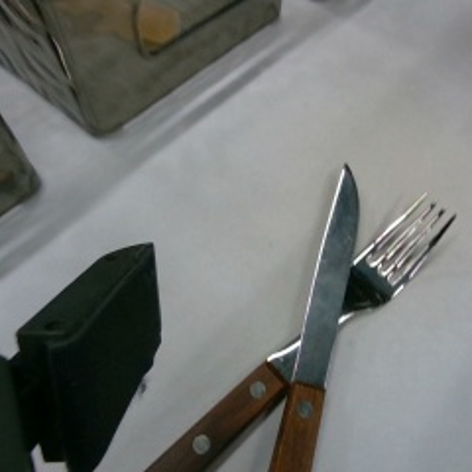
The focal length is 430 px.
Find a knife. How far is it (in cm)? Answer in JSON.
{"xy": [294, 451], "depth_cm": 15.1}
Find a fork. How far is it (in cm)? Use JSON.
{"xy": [390, 260], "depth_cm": 20.1}
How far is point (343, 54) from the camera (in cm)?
26.9
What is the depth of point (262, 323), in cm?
18.1
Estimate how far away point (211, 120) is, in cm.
23.1
